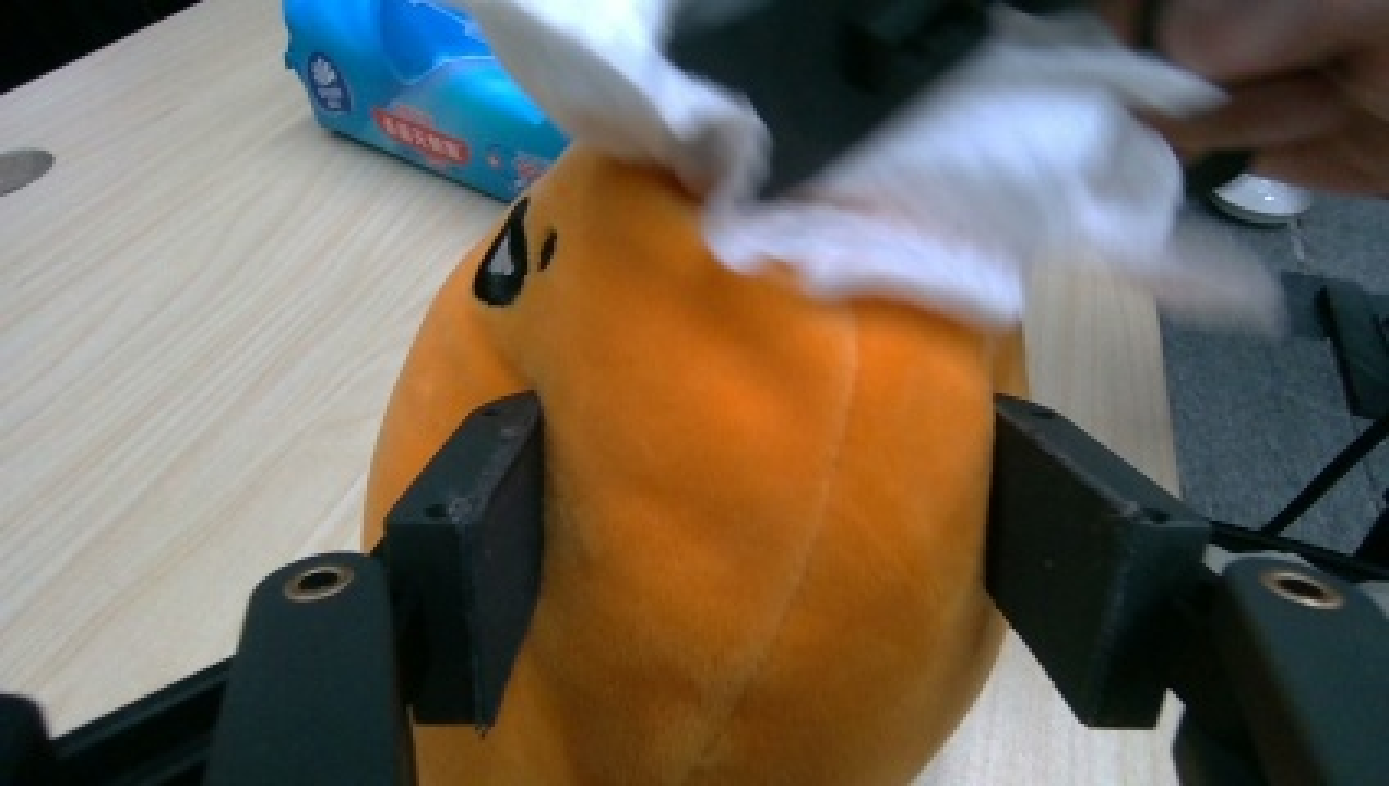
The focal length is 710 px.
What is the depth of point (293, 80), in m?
0.399
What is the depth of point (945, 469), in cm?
7.7
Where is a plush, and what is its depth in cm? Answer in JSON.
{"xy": [758, 646], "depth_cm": 7.3}
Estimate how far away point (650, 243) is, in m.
0.089
